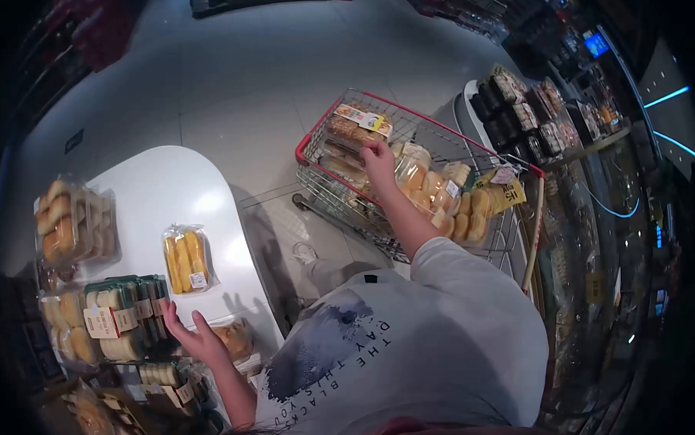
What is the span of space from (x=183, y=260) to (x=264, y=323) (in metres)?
0.292

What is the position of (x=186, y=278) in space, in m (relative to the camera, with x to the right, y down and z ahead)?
(-0.432, 0.164, 0.519)

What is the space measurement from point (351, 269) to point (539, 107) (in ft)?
6.851

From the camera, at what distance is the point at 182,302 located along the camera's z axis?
536mm

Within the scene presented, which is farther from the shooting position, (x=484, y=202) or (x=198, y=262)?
(x=484, y=202)

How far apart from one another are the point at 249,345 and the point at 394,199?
1.675 feet

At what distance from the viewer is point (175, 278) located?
515 mm

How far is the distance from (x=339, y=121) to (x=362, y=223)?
1.308ft

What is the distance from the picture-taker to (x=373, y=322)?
0.253 metres

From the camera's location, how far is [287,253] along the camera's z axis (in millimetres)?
1285

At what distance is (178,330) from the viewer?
257mm

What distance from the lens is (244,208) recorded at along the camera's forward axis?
121.6 cm

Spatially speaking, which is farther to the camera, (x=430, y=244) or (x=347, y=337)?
(x=430, y=244)

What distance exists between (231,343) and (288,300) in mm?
794

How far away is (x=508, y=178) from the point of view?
0.696 meters

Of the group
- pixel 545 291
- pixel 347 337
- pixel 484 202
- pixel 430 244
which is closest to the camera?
pixel 347 337

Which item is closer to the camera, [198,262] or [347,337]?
[347,337]

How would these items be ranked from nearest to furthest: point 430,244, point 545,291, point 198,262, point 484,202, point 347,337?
1. point 347,337
2. point 430,244
3. point 198,262
4. point 484,202
5. point 545,291

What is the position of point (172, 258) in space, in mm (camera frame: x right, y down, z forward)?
(-479, 115, 514)

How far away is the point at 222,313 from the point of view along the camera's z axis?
57.7cm

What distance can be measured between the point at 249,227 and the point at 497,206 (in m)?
1.145

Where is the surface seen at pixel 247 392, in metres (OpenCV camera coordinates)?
(-0.172, 0.305, 0.304)

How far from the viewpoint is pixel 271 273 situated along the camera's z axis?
1229 millimetres
